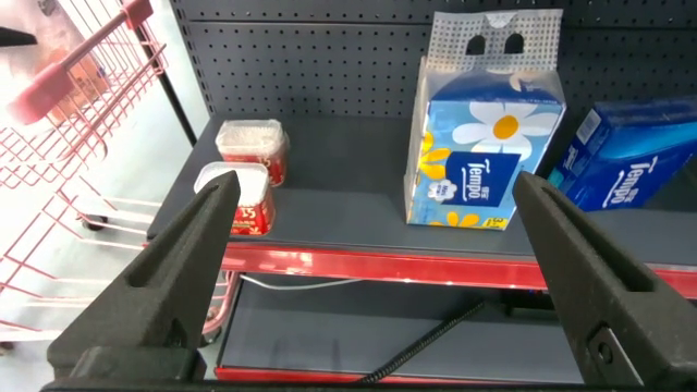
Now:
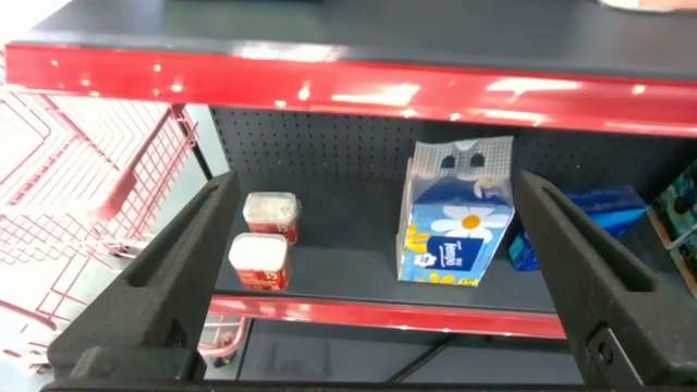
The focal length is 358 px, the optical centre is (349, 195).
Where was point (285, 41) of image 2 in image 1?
out of view
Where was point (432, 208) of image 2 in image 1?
[456, 106]
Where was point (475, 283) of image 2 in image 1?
[503, 225]
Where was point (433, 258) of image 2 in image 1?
[453, 188]
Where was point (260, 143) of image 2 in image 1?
[242, 73]
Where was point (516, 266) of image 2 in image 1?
hidden
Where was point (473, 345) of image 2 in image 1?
[490, 318]
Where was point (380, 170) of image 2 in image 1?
[384, 108]
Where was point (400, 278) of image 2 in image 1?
[409, 220]
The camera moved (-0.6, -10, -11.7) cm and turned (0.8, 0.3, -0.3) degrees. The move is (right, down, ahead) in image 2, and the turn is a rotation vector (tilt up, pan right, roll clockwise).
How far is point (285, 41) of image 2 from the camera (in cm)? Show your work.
Same point in image 1: out of view, so can't triangulate
Depth ≈ 28.2 cm
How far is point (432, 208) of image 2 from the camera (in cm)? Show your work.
Same point in image 1: (456, 106)
Lens distortion: small
Corrected for the turn = (456, 106) rotated by (-0.8, -0.3, 0.3) degrees = (454, 112)
Disparity in y = 112 − 208 = -96 px
Pixels from centre = 112 − 195 = -83 px
Depth = (focal length × move down − pixels from centre × move ahead) / disparity = (358 × (-10) − (-83) × (-11.7)) / (-96) = (-3580 − 971.1) / (-96) = -4551.1 / (-96) = 47.4 cm
